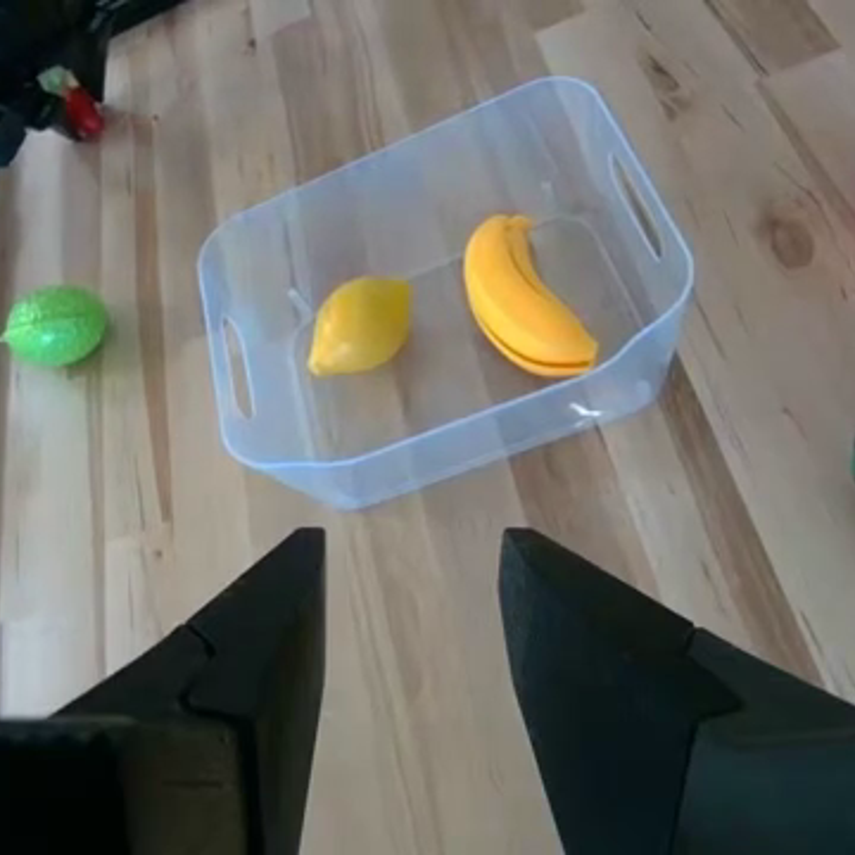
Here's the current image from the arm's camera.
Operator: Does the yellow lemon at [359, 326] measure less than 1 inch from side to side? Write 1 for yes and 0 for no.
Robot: 0
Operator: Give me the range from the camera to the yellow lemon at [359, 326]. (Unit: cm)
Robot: Looks like 37.6 centimeters.
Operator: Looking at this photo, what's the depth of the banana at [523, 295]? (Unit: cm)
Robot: It's about 34.1 centimeters away.
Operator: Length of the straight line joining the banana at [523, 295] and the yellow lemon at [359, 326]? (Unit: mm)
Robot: It's about 81 millimeters.
